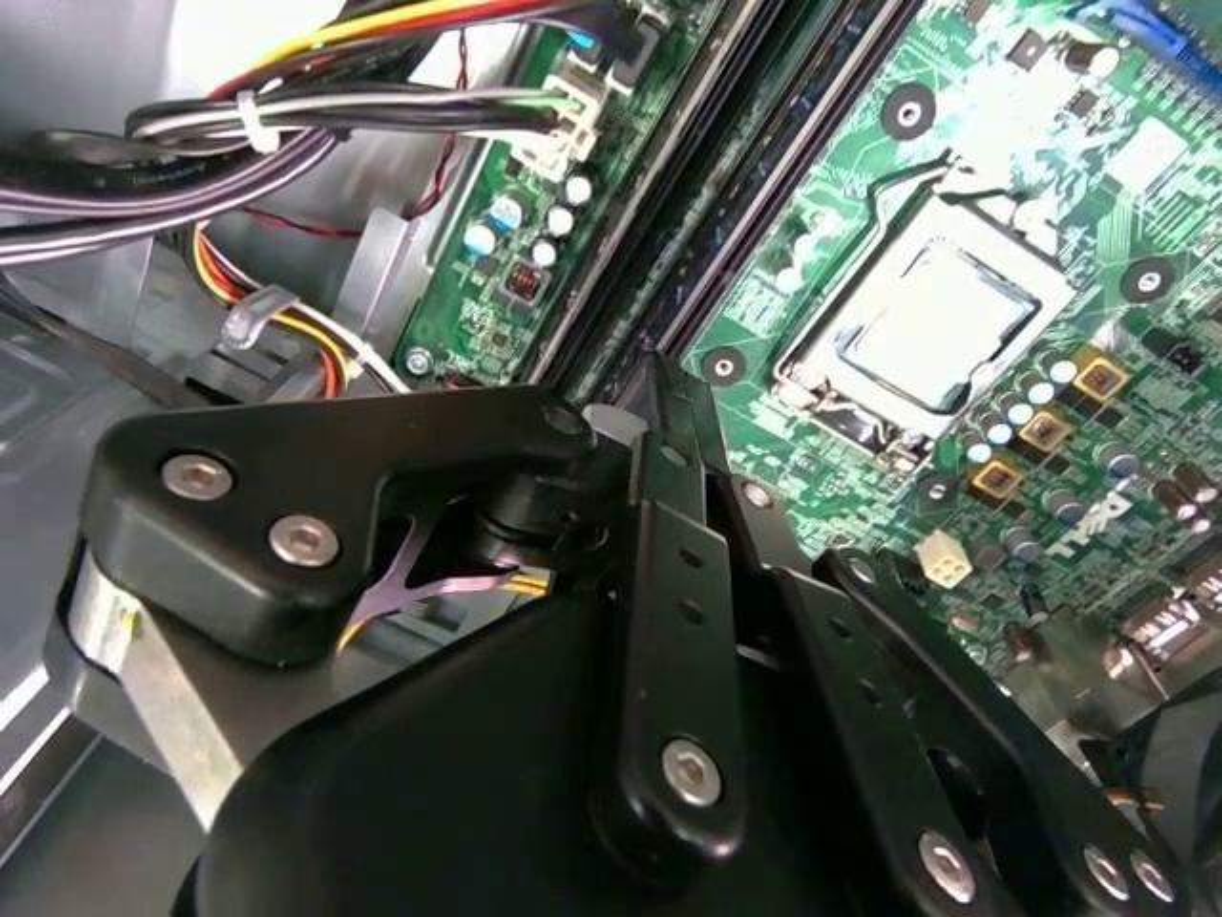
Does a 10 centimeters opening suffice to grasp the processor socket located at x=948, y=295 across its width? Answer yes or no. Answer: Yes.
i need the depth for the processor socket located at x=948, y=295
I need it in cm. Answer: 18.6 centimeters.
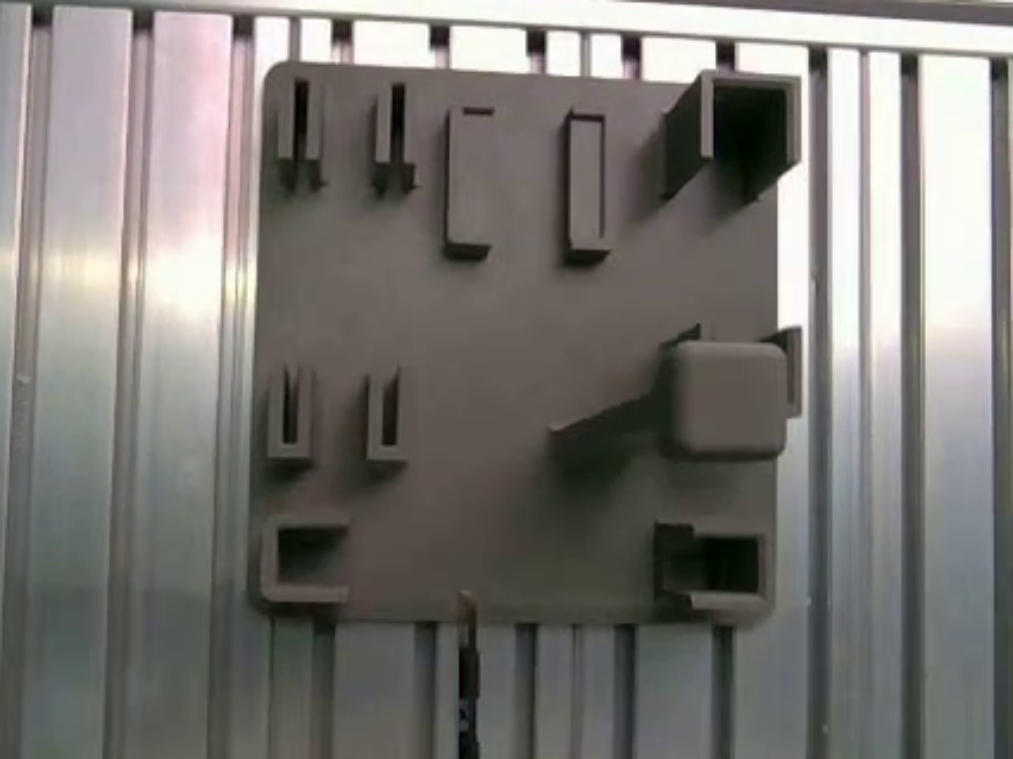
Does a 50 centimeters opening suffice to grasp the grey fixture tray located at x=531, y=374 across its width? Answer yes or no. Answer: Yes.
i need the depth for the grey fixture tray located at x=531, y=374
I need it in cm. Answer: 36.8 centimeters.
